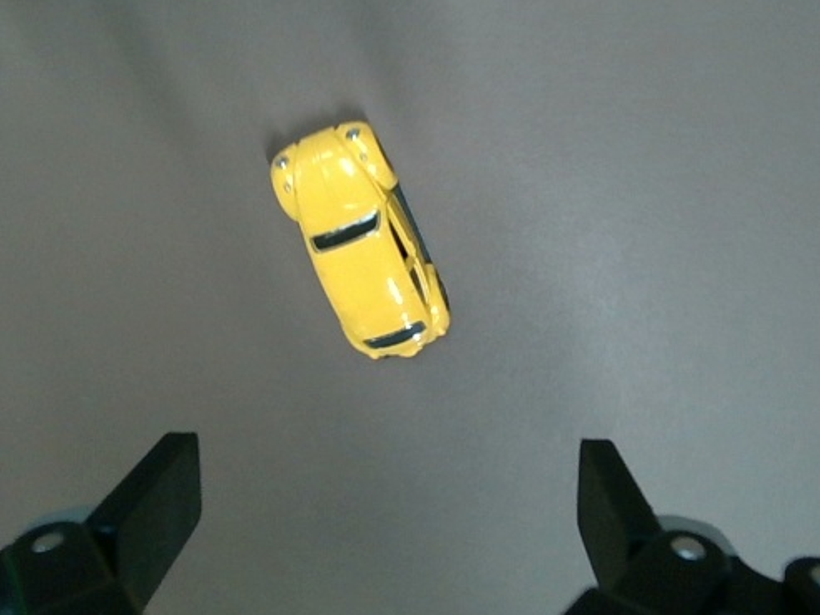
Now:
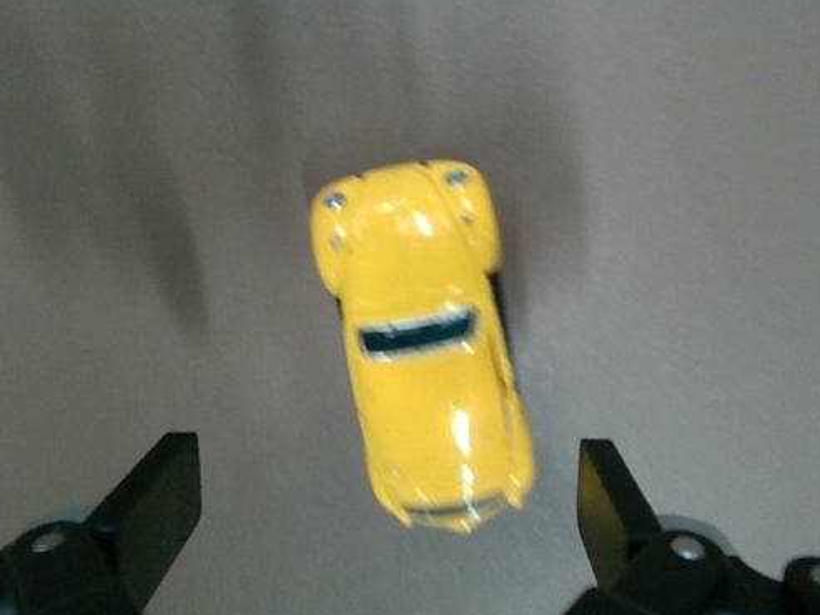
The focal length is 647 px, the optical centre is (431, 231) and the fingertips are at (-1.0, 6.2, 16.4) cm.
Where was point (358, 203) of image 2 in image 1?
[296, 161]
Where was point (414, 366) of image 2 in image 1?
[348, 253]
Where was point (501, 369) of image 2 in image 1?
[404, 246]
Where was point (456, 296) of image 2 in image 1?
[365, 206]
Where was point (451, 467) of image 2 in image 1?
[390, 313]
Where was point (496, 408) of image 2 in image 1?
[404, 269]
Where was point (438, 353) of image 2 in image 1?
[360, 242]
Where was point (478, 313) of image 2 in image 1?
[380, 214]
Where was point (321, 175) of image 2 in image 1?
[273, 147]
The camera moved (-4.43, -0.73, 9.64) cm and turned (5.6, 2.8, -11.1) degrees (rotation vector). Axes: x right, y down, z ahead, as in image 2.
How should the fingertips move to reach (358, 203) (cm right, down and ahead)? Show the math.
Same point in image 1: (296, 161)
Lens distortion: small
Without the rotation = (296, 161) rotated by (-5.6, -2.8, 11.1) degrees = (274, 196)
Shift in x = 274 - 358 = -84 px
Pixels from centre = 274 - 431 = -157 px
Depth = (focal length * move right - pixels from centre * move ahead) / shift = (647 * (-4.43) - (-157) * 9.64) / (-84) = (-2866.21 - (-1513.48)) / (-84) = -1352.73 / (-84) = 16.1 cm
Right of the camera = (x - centre x) * depth / focal length = (358 - 431) * 16.1 / 647 = -1.8 cm
Down from the camera = (y - centre y) * depth / focal length = (203 - 231) * 16.1 / 647 = -0.7 cm
From the fingertips = (right, down, depth) - fingertips = (-1.8, -0.7, 16.1) - (-1.0, 6.2, 16.4) = (-0.8, -6.9, -0.3) cm
Between the fingers? no
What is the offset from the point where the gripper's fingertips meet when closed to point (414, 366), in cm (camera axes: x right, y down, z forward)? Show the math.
Same point in image 1: (348, 253)
Lens distortion: small
Without the rotation = (348, 253) rotated by (-5.6, -2.8, 11.1) degrees = (306, 297)
Shift in x = 306 - 414 = -108 px
Pixels from centre = 306 - 431 = -125 px
Depth = (focal length * move right - pixels from centre * move ahead) / shift = (647 * (-4.43) - (-125) * 9.64) / (-108) = (-2866.21 - (-1205)) / (-108) = -1661.21 / (-108) = 15.4 cm
Right of the camera = (x - centre x) * depth / focal length = (414 - 431) * 15.4 / 647 = -0.4 cm
Down from the camera = (y - centre y) * depth / focal length = (366 - 231) * 15.4 / 647 = 3.2 cm
From the fingertips = (right, down, depth) - fingertips = (-0.4, 3.2, 15.4) - (-1.0, 6.2, 16.4) = (0.6, -3.0, -1.0) cm
Between the fingers? no
